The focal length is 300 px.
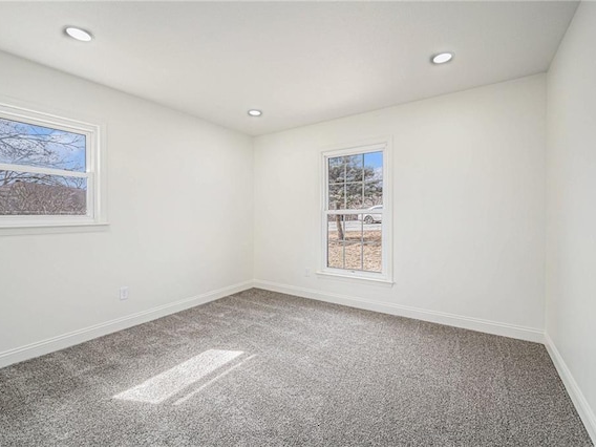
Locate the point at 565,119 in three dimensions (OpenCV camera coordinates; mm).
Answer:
(1916, -748, 2122)

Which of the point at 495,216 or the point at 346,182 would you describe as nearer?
the point at 495,216

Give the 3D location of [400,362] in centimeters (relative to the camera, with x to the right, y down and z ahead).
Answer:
(82, 111, 240)

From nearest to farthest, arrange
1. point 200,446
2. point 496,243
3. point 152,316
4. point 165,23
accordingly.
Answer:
point 200,446 → point 165,23 → point 496,243 → point 152,316

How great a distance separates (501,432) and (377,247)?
7.61 ft

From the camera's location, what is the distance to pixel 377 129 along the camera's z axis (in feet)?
11.9

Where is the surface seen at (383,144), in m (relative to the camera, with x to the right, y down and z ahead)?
(1.03, -0.95, 3.60)

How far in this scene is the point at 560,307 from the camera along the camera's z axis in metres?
2.23

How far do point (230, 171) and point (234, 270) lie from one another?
57.3 inches

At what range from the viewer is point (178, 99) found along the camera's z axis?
333 centimetres

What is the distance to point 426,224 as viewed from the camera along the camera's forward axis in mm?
3315

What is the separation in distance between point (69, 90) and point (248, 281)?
10.4 feet

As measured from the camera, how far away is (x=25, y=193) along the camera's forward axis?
103 inches

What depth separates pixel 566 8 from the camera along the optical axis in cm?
184

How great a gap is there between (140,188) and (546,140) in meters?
4.00

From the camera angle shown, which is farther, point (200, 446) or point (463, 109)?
point (463, 109)

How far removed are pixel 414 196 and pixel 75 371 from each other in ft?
11.4

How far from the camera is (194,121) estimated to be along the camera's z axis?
12.8 ft

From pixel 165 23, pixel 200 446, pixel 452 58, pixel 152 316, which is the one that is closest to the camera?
pixel 200 446

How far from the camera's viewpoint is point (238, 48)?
233cm

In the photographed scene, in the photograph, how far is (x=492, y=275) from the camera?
9.63 ft

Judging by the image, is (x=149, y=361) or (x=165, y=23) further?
(x=149, y=361)

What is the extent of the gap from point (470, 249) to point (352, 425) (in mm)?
2179
